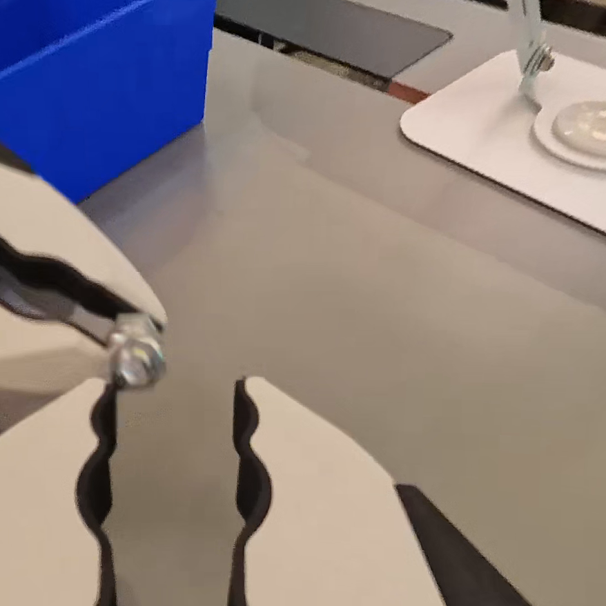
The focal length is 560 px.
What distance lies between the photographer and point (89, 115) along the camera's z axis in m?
0.354

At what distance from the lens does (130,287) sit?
0.151 metres

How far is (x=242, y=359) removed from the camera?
30.1 centimetres

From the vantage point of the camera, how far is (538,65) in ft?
1.604

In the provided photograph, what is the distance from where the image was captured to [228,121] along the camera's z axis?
46.7cm

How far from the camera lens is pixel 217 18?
1.959 ft

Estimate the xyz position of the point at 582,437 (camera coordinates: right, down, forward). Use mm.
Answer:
(126, 67, 290)

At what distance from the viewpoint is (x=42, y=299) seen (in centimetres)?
18.2

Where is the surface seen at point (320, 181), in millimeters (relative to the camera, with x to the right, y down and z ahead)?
(5, -78, 421)

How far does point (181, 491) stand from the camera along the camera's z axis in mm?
242

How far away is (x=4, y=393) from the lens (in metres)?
0.129
